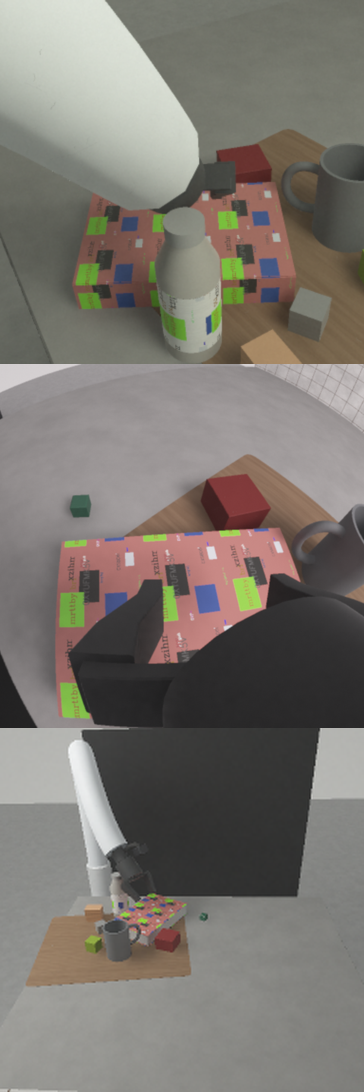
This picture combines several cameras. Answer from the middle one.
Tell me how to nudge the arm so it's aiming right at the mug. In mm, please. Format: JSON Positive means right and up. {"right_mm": 129, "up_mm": 11}
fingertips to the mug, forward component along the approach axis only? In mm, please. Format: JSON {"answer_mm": 42}
